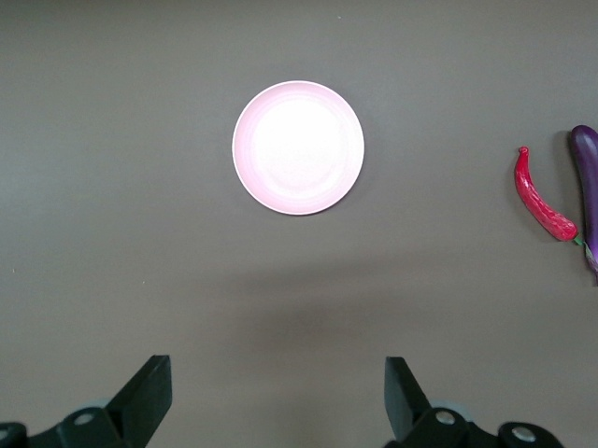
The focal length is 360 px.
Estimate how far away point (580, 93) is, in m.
0.539
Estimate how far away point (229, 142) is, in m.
0.566
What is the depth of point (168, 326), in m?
0.607
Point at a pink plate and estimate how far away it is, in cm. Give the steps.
Position in the image: (297, 139)
Edges: (298, 81), (298, 214)
Size in pixels = 214 - 81 = 133 px
Actual size ≈ 19.7 cm
Depth = focal length * actual size / size in pixels = 360 * 19.7 / 133 = 53.3 cm
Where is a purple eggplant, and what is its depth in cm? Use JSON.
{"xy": [584, 137], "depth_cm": 51.8}
